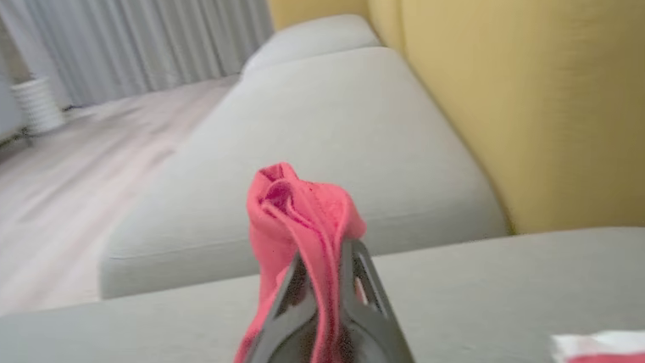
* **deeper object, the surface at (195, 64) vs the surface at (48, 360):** surface at (195, 64)
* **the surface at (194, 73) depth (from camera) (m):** 3.6
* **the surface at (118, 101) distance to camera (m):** 3.5
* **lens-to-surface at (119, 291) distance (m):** 0.5
